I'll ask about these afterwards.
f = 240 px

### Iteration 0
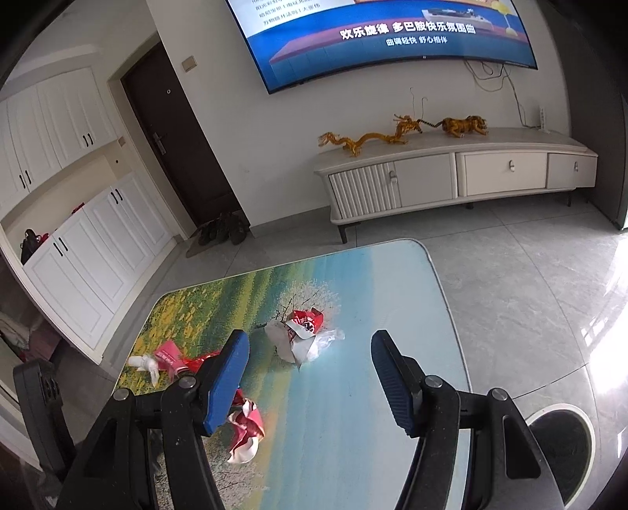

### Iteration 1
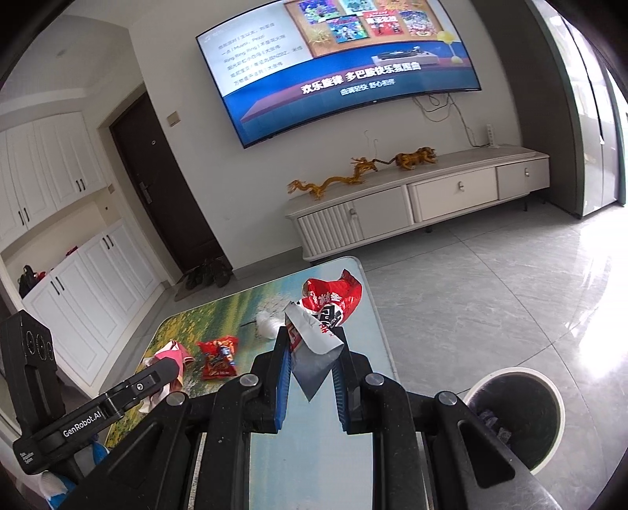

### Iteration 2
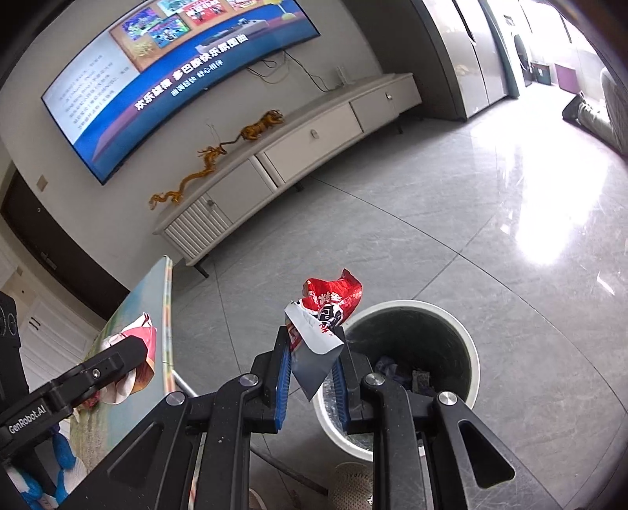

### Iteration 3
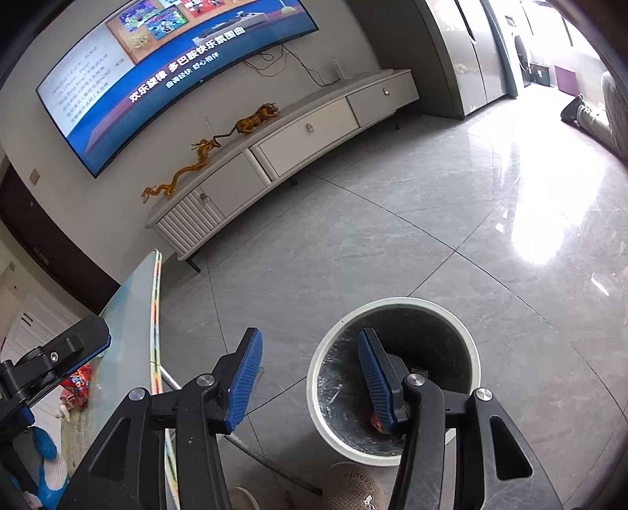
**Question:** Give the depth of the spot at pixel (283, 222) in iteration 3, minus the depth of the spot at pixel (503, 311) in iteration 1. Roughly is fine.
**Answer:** 44 cm.

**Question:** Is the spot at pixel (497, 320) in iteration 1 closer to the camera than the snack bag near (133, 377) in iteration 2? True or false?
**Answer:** False.

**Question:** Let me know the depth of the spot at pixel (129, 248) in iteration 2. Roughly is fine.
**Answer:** ~123 cm.

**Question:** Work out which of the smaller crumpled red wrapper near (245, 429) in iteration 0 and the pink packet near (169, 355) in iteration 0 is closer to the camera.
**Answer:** The smaller crumpled red wrapper.

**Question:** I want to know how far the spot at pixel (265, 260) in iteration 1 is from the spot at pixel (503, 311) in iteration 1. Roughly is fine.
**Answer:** ~144 cm.

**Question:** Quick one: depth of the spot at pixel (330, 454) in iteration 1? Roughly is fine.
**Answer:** ~21 cm.

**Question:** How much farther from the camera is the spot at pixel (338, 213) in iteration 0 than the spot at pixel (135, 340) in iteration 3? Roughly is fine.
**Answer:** 83 cm.

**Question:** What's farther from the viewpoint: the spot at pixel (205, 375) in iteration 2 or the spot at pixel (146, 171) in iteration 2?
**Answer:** The spot at pixel (146, 171) in iteration 2.

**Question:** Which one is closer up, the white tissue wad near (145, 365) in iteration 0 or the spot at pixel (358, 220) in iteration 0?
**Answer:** The white tissue wad near (145, 365) in iteration 0.

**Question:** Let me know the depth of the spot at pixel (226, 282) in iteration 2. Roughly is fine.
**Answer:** ~114 cm.

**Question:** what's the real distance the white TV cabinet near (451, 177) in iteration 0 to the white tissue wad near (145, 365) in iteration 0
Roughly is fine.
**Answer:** ~122 cm.

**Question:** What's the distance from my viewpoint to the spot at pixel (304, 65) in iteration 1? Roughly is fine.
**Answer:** ~93 cm.

